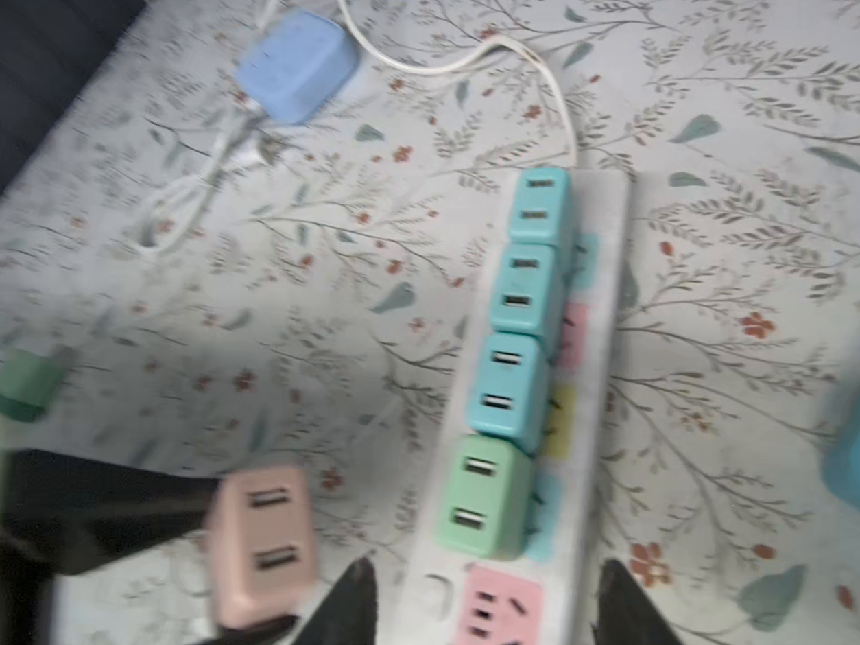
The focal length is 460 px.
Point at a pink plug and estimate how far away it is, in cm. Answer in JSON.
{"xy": [261, 527], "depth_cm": 14.6}
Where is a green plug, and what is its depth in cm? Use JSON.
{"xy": [19, 390], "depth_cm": 35.3}
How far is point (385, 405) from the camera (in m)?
0.287
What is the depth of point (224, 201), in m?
0.414
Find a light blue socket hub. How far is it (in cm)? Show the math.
Location: (293, 69)
Opposite edges: (259, 103), (337, 25)
Size in the image = √((337 − 259)² + (103 − 25)²) = 110 px
Actual size ≈ 9.7 cm
Distance from the camera = focal length × actual size ÷ size in the image = 460 × 9.7 ÷ 110 = 40.6 cm
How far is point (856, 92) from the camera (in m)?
0.281
